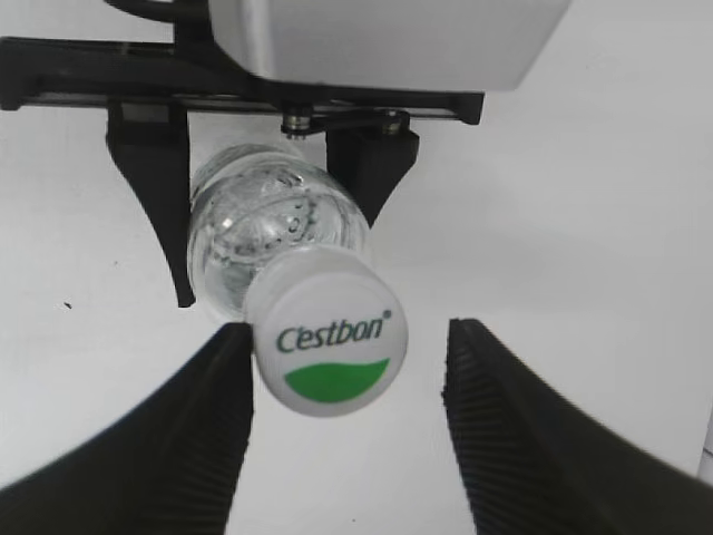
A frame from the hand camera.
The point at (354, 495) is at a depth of 32.5 cm.
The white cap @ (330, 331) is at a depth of 10.2 cm.
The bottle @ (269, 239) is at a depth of 15.0 cm.
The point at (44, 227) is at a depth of 26.0 cm.
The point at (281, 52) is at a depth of 9.8 cm.
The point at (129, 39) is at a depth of 24.5 cm.
